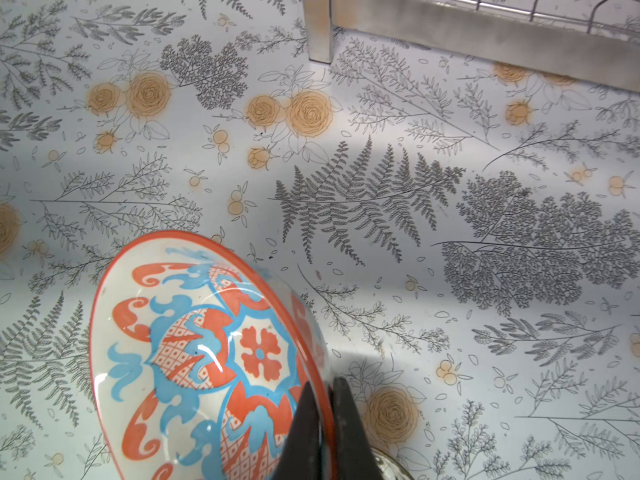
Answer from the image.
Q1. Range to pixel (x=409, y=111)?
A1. 231 mm.

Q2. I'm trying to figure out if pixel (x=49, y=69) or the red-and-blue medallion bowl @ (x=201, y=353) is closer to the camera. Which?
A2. The red-and-blue medallion bowl @ (x=201, y=353).

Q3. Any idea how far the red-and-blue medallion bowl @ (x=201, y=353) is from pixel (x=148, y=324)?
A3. 29 mm.

